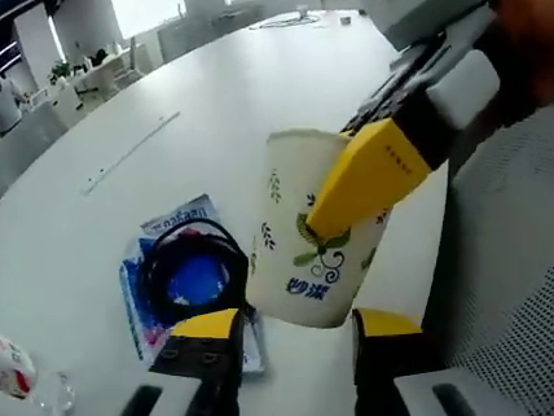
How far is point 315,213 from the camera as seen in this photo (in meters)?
0.099

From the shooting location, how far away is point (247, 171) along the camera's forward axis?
386 mm

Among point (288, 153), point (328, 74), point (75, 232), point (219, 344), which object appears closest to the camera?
point (219, 344)

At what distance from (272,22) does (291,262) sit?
178.6 centimetres

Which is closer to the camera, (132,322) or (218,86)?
(132,322)

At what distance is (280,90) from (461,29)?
529 millimetres

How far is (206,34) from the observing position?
194.9 cm

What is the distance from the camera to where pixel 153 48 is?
127.20 inches

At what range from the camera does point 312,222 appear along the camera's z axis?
0.330 ft

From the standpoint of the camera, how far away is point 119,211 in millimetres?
385

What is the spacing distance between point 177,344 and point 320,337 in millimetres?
162

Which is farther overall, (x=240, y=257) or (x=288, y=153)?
(x=240, y=257)

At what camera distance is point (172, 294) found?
9.55 inches

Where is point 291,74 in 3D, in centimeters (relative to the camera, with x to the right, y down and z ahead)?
(3.4, -34.1, 64.1)

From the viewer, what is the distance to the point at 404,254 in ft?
0.811

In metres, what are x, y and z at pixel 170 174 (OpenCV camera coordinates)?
(-0.176, -0.053, 0.423)

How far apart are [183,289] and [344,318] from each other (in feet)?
0.594

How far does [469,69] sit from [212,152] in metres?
0.411

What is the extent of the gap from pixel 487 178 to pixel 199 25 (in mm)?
2420

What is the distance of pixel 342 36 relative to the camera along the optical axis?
0.891 meters

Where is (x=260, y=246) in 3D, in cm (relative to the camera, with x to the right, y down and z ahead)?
(-0.7, 1.7, 11.9)

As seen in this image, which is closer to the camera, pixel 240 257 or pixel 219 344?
pixel 219 344

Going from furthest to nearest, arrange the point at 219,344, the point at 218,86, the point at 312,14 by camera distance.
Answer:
the point at 312,14
the point at 218,86
the point at 219,344
